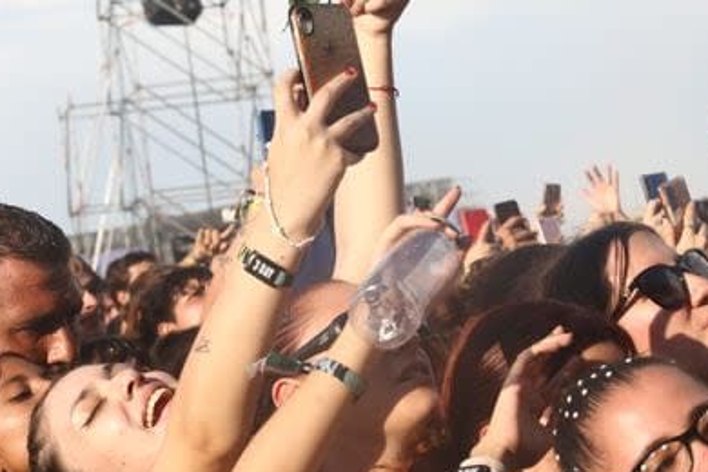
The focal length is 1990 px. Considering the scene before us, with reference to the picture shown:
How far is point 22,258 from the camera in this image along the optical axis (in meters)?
5.11

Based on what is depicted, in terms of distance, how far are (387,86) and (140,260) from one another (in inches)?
285

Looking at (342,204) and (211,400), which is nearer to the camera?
(211,400)

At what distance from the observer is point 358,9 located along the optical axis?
13.8 ft

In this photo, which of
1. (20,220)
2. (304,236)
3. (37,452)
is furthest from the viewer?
(20,220)

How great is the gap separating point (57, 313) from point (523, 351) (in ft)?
5.87

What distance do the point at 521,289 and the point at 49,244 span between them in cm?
124

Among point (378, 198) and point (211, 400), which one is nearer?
point (211, 400)

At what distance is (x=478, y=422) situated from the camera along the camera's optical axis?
3.86 metres

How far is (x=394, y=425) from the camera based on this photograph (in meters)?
3.87

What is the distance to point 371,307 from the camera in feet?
10.6

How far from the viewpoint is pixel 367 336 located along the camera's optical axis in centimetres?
322

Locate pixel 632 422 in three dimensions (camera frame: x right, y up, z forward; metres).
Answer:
(0.45, -0.30, 3.23)

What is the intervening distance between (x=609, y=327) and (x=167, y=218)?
22.3m

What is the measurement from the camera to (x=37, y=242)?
5.17 meters

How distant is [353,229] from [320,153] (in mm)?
1074

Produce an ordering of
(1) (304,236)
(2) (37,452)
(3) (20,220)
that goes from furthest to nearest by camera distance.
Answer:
(3) (20,220)
(2) (37,452)
(1) (304,236)

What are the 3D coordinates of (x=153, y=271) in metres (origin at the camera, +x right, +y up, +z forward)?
(-0.90, -0.16, 8.86)

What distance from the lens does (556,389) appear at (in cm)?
360

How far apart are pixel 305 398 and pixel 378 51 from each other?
4.02ft

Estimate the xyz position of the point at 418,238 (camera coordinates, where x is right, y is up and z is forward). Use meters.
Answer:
(0.11, 0.00, 3.37)

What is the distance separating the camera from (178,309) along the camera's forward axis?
773 centimetres

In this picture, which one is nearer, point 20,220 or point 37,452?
point 37,452
